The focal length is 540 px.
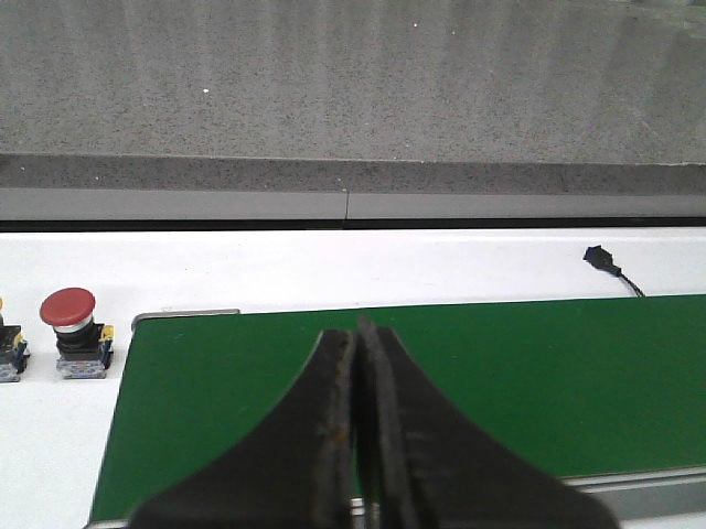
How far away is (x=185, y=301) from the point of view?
52.1 centimetres

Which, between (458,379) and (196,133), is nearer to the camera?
(458,379)

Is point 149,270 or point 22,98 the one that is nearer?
point 149,270

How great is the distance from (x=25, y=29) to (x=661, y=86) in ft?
2.916

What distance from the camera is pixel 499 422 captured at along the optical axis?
36.6 centimetres

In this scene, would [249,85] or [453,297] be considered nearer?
[453,297]

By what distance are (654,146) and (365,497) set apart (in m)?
0.651

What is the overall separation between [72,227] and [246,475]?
60.3cm

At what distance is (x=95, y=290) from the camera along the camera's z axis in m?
0.523

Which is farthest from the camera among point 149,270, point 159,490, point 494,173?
point 494,173

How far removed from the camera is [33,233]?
1.897 ft

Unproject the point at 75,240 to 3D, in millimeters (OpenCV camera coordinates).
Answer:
(-293, 1, 574)

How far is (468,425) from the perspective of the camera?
7.5 centimetres

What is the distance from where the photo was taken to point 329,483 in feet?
0.202

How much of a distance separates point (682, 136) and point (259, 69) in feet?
1.738

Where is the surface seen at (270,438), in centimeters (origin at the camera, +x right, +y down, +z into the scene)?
(-1.1, 2.6, 7.0)

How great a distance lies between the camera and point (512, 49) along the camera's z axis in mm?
841

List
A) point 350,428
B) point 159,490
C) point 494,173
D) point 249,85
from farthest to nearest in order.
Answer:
point 249,85, point 494,173, point 159,490, point 350,428

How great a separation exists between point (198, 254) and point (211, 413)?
0.814ft

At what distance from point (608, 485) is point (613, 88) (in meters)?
0.583

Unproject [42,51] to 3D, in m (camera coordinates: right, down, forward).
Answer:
(-0.399, -0.242, 0.699)

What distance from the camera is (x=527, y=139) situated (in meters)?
0.621

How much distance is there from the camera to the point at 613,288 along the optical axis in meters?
0.580
